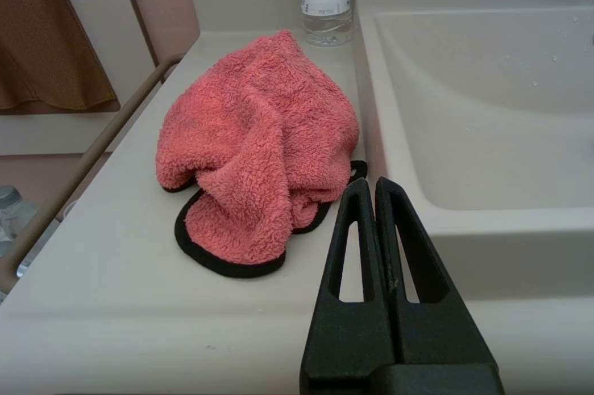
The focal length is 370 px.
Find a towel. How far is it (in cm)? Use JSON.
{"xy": [259, 134], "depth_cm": 21.2}
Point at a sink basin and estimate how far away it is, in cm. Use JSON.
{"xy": [499, 89], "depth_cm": 46.1}
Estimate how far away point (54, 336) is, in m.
0.188
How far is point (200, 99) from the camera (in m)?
0.249
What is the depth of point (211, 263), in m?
0.220
